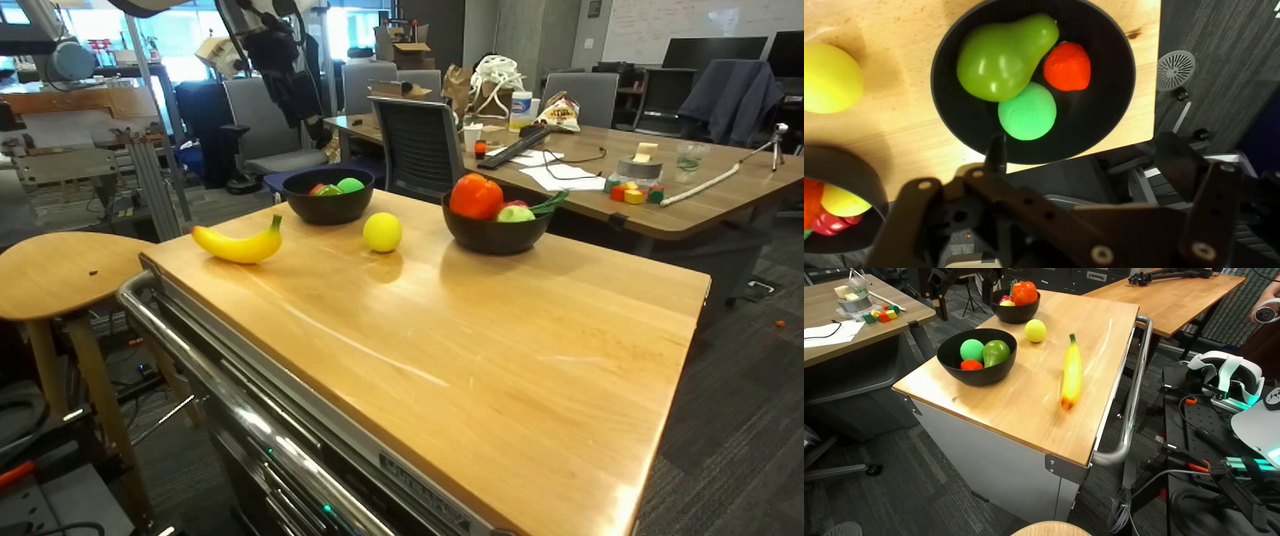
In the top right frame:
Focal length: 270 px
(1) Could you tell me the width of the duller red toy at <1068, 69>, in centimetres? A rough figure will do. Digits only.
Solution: 4
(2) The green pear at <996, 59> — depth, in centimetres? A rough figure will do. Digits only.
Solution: 21
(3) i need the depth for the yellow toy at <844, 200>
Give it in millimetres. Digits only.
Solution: 307
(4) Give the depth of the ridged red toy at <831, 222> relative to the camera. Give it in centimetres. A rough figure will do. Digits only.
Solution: 34
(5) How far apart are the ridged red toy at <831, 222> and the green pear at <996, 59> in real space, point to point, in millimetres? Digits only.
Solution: 314
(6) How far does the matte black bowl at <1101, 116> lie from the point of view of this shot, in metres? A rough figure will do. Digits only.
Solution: 0.28
